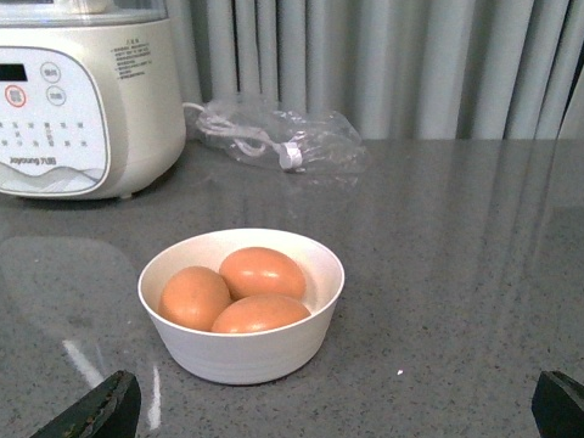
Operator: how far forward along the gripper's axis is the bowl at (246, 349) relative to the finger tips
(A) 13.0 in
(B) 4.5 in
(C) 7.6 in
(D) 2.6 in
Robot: (B)
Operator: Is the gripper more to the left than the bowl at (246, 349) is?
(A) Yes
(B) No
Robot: (B)
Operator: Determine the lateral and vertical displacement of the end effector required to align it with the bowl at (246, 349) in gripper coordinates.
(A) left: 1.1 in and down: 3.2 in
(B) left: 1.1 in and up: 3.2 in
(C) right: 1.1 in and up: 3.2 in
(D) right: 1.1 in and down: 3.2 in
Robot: (A)
